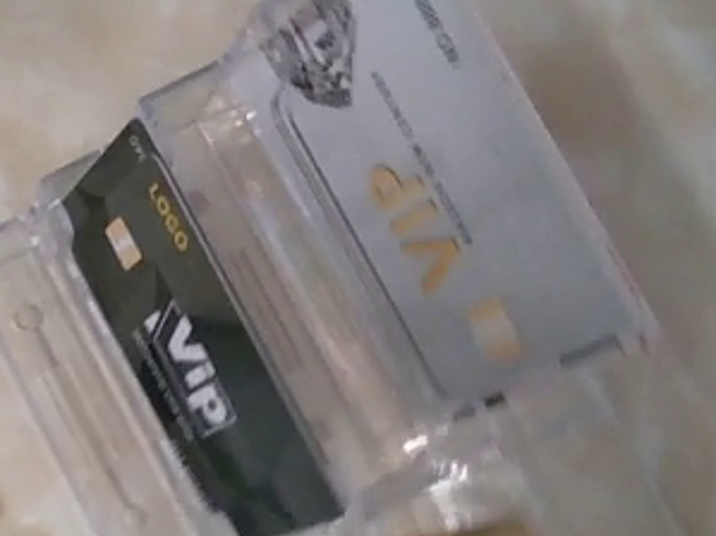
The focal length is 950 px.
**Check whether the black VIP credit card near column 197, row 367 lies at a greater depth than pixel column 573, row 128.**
No.

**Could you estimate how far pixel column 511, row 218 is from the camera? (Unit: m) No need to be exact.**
Approximately 0.18m.

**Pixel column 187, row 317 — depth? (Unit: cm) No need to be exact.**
Approximately 20cm.

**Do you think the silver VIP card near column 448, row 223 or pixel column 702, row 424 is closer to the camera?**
The silver VIP card near column 448, row 223.

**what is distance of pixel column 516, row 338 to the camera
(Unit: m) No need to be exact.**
Approximately 0.18m.

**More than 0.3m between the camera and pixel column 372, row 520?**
No.

